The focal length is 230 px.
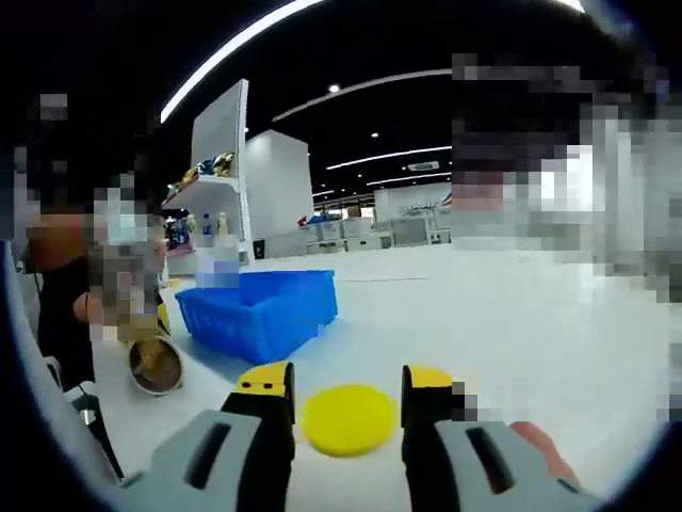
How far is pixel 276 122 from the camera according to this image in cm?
296.4

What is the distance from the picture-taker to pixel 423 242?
7.579ft

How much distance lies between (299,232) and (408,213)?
1309mm

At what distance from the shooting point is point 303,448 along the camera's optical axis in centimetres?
10.7

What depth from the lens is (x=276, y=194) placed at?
9.181 feet

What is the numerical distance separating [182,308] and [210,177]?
1033 mm

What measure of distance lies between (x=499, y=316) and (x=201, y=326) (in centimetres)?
40.8

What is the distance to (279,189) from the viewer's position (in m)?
2.86

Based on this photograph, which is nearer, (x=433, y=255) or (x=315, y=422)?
(x=315, y=422)

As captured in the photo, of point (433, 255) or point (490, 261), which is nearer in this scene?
point (490, 261)

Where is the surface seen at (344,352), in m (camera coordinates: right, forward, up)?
(-0.010, 0.237, -0.106)

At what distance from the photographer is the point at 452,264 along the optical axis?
605mm

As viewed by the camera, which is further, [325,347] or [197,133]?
[197,133]

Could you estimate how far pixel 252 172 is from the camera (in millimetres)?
2815

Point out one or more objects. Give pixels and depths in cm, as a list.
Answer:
- box (261, 312): 19.9 cm

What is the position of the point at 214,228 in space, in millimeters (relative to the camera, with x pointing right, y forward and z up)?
(-903, 1258, 192)

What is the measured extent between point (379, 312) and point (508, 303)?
0.20 meters

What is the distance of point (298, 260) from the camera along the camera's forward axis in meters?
1.14
